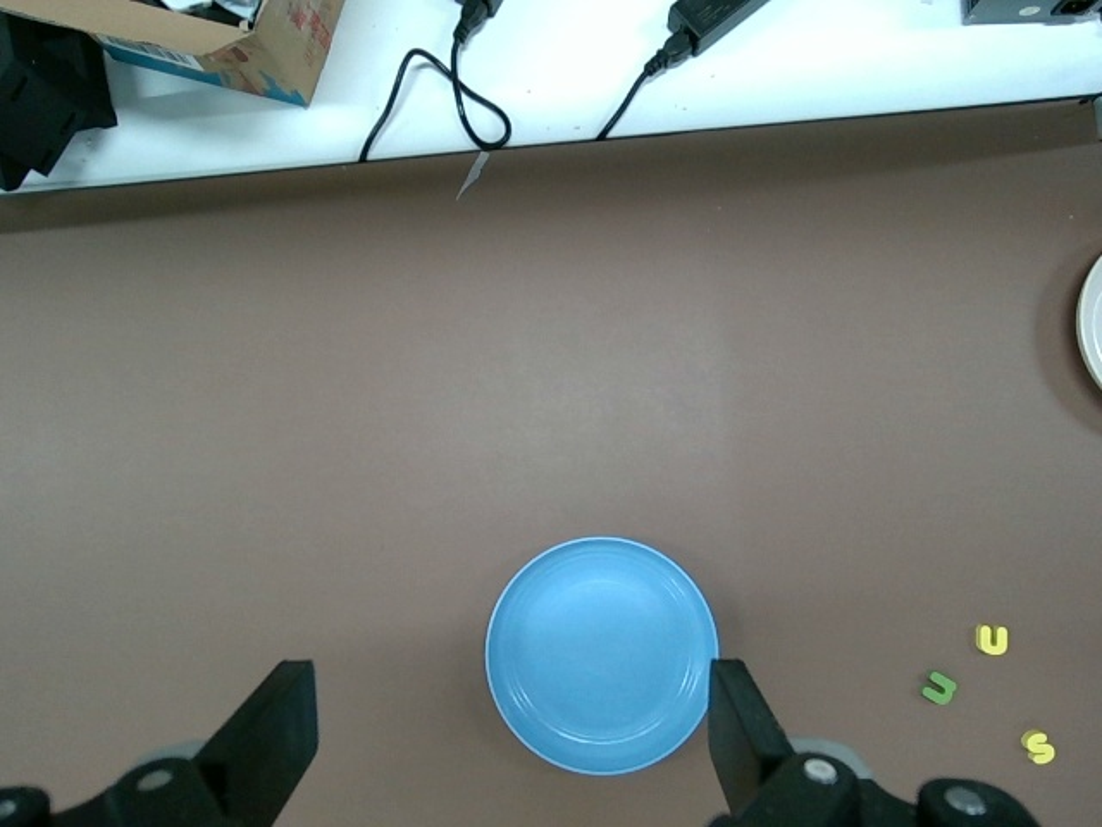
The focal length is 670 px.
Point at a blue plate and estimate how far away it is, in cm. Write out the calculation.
Pixel: (603, 645)
Edge pixels: (575, 771), (624, 540)
Size in the image = sqrt((624 - 575)^2 + (771 - 540)^2) = 236 px
True size: about 19.9 cm
Distance = focal length * true size / size in the image = 670 * 19.9 / 236 = 56.5 cm
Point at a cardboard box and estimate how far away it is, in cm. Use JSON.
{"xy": [272, 59], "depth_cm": 58.1}
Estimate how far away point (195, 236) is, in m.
0.64
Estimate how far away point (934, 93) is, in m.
0.64
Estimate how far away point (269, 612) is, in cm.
59.8
